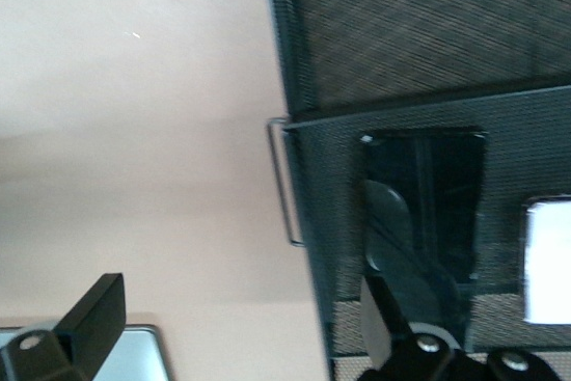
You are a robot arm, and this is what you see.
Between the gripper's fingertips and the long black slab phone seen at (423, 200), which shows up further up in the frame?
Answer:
The long black slab phone seen at (423, 200)
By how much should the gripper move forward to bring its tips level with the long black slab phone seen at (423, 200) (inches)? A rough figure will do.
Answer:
About 3 inches
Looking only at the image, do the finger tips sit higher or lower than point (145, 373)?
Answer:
Higher
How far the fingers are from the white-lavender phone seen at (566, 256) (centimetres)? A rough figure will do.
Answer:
About 20 centimetres
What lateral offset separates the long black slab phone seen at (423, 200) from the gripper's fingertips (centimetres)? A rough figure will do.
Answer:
Right 11 centimetres
